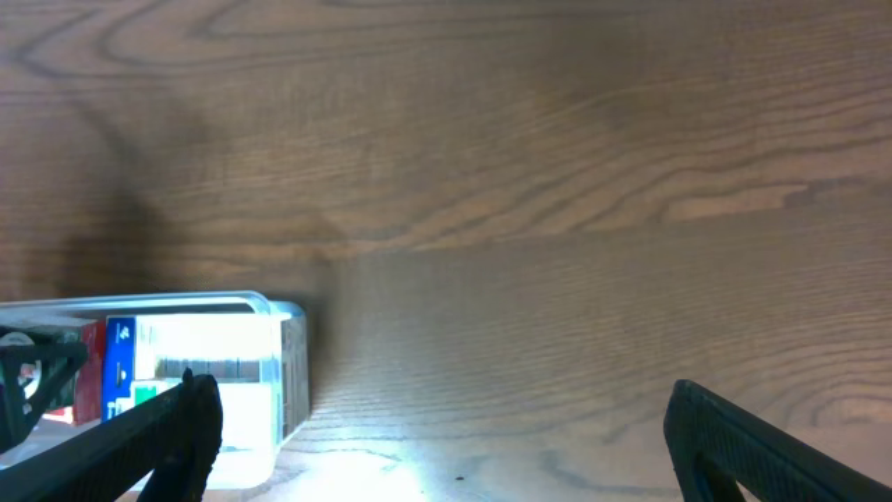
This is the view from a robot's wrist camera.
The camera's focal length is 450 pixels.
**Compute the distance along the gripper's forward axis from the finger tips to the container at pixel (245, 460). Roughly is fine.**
Roughly 17 centimetres.

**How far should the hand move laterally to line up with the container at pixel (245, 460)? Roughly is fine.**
Left 15 centimetres.

